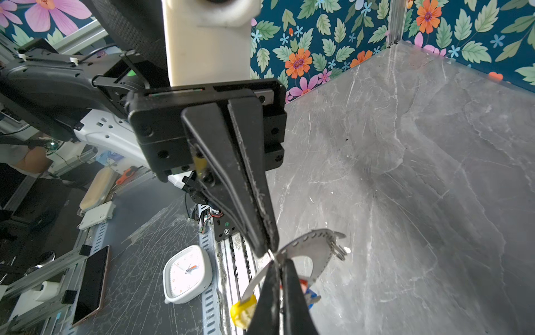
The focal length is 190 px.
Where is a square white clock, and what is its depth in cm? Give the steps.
Position in the image: (187, 274)
Edge pixels: (163, 276), (212, 271)
Size in pixels = √((212 − 163)² + (276 − 271)²) = 49 px
Actual size ≈ 10.4 cm
Depth = focal length × actual size ÷ size in pixels = 190 × 10.4 ÷ 49 = 40.3 cm
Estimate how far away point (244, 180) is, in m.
0.093
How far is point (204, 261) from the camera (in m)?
0.404
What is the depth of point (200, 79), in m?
0.119
